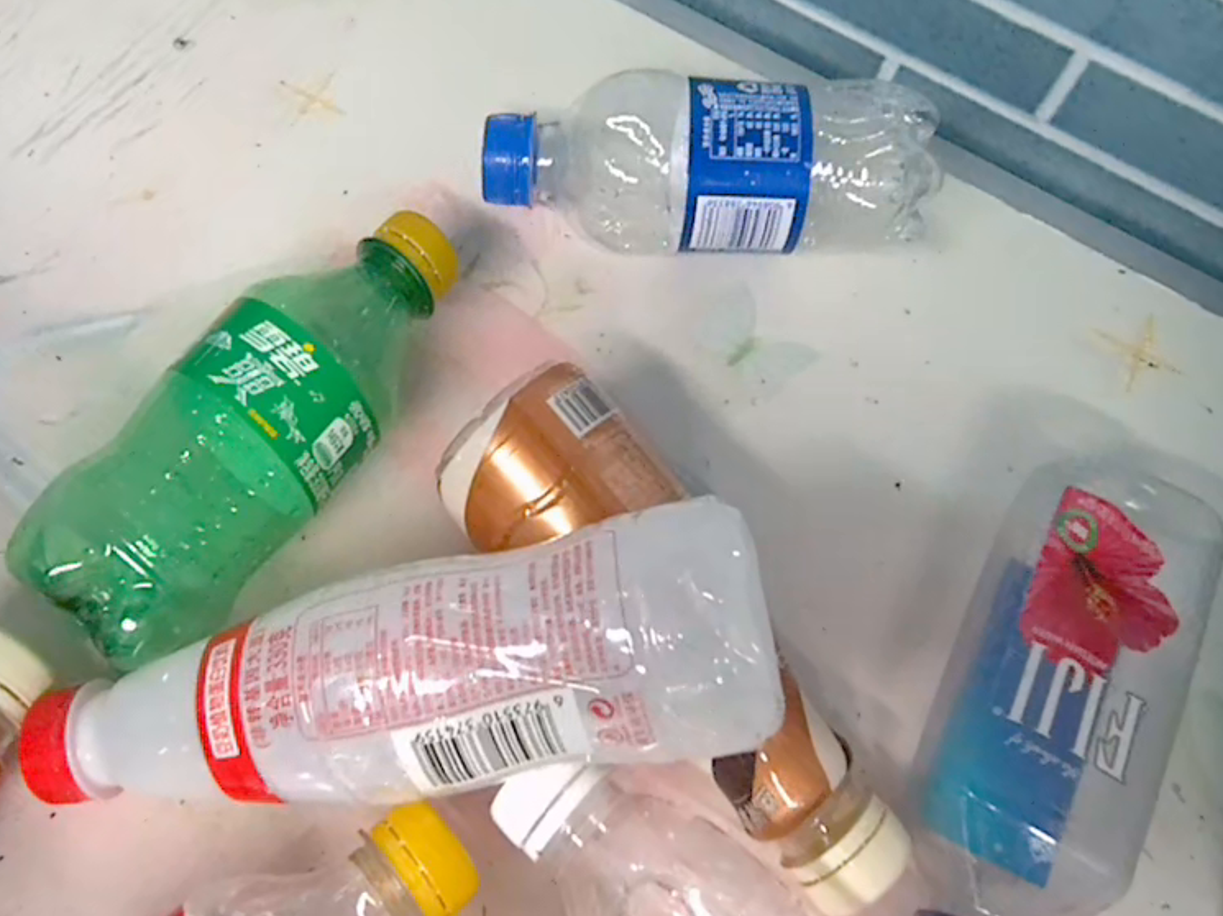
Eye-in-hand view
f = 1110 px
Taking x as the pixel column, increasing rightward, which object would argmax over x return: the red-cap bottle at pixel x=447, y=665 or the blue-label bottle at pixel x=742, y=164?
the blue-label bottle
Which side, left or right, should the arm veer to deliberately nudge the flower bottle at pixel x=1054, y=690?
right
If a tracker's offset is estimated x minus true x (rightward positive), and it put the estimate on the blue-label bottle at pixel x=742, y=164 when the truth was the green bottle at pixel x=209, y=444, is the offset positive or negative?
positive
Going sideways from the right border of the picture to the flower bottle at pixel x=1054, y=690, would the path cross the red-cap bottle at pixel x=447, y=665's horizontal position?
no
